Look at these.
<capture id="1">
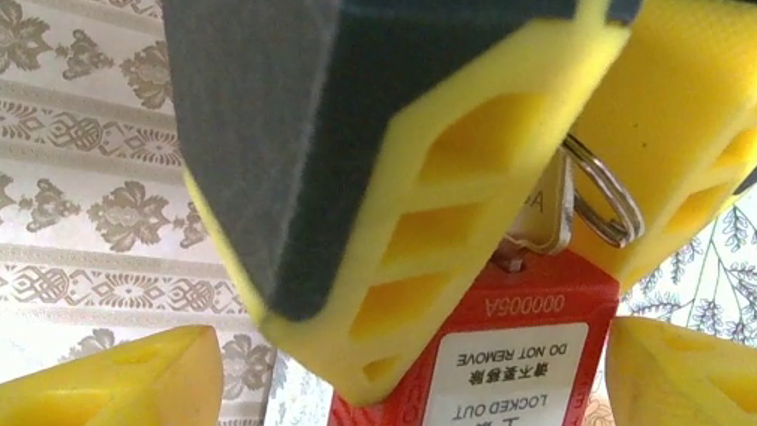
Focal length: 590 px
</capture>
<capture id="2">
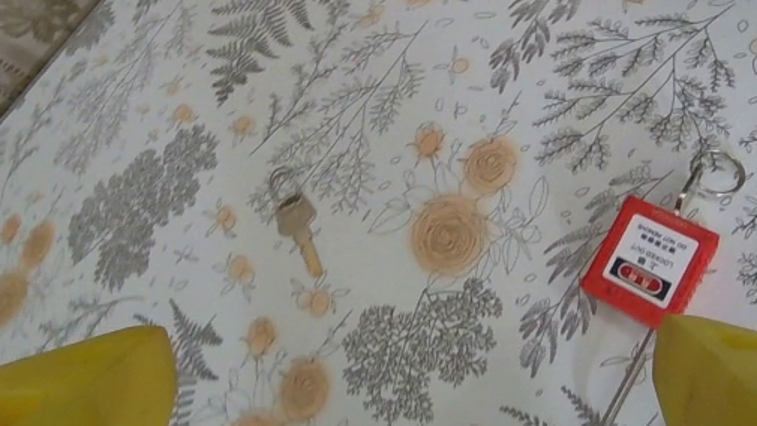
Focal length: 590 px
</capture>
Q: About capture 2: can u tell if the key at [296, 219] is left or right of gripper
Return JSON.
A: {"answer": "left"}
